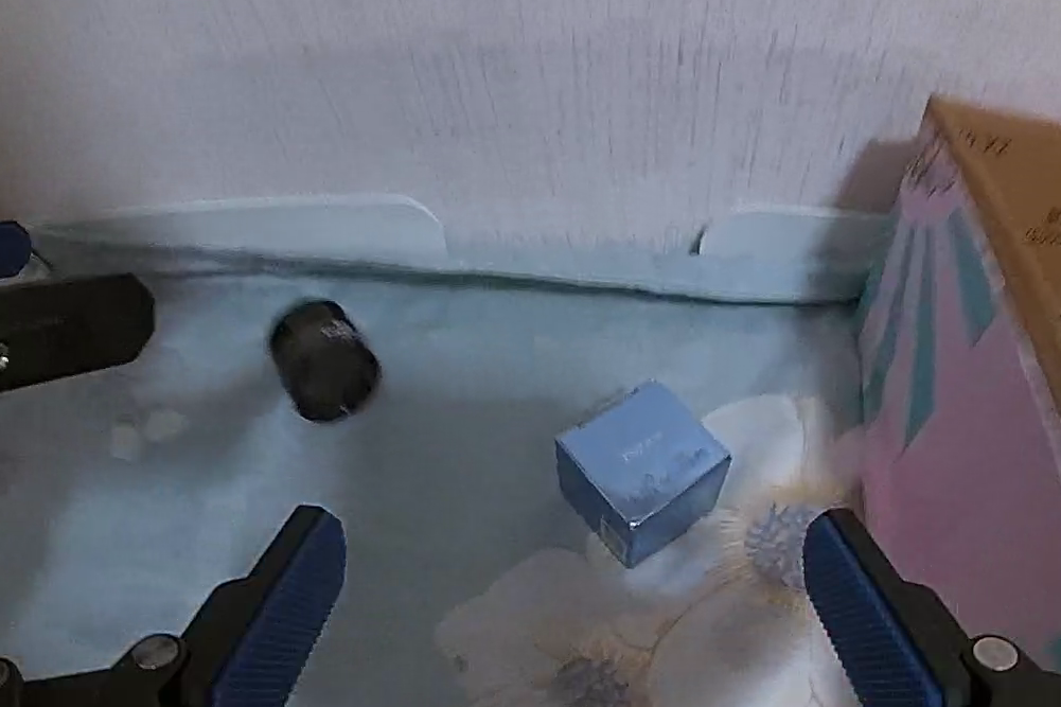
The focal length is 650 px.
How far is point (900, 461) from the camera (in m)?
0.178
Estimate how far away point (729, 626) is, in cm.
17.5
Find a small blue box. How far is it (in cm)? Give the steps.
Location: (640, 471)
Endpoints: (580, 517), (701, 422)
Size in the image = sqrt((701 - 580)**2 + (517 - 422)**2) = 154 px
True size ~ 4.6 cm
Depth = focal length * true size / size in the image = 650 * 4.6 / 154 = 19.4 cm
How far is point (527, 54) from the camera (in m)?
0.203
